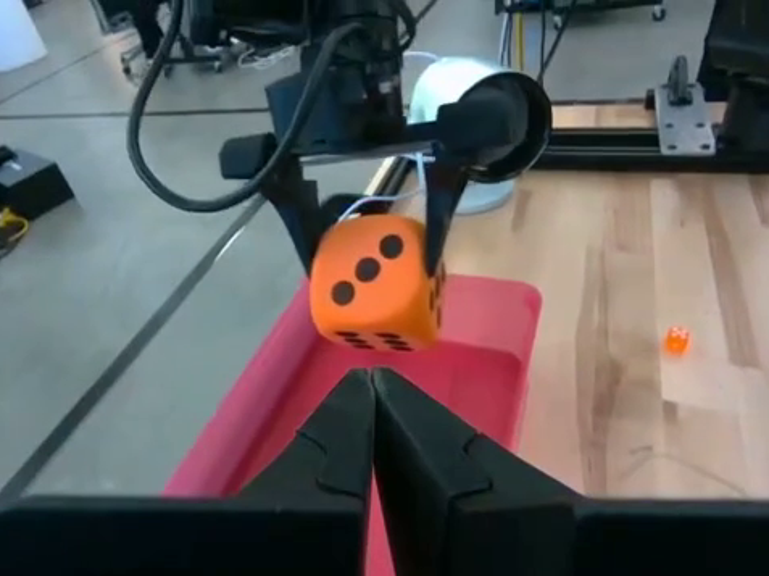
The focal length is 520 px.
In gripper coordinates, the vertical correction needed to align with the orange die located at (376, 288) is 5.3 cm down.
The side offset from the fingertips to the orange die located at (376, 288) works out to 2.2 cm to the right.
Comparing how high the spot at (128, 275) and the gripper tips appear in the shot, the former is higher.
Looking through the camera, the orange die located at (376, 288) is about 33.0 cm away.
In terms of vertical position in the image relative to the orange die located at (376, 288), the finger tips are further down.
